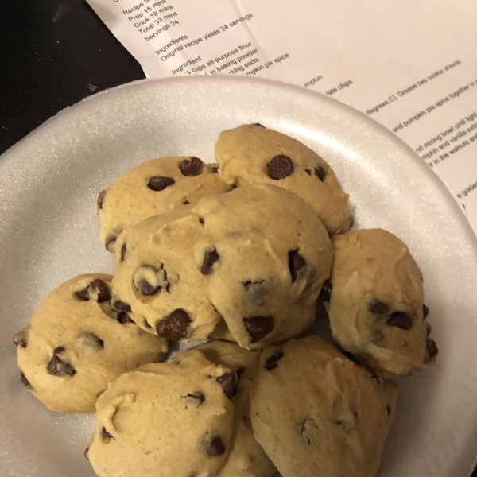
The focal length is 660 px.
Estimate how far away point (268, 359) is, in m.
0.256
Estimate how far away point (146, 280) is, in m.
0.242
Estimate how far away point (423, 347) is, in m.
0.257
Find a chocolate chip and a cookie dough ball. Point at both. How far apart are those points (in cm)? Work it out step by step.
Chocolate chip: at (95, 291), depth ≈ 26.8 cm
Cookie dough ball: at (261, 257), depth ≈ 23.5 cm
Gap in the image plane ≈ 6.8 cm
Depth gap = 26.8 - 23.5 = 3.3 cm
Total distance = sqrt(gap in the image plane^2 + depth gap^2) = sqrt(6.8^2 + 3.3^2) = 7.6 cm
